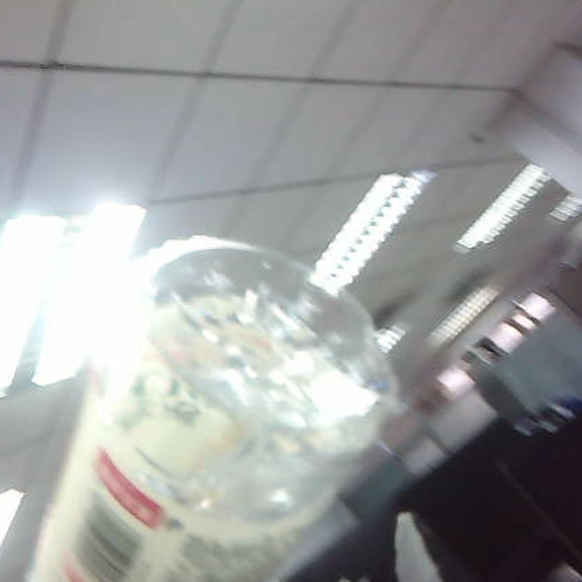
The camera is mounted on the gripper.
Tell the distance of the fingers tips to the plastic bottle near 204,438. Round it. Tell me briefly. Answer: 3 cm from the fingertips.
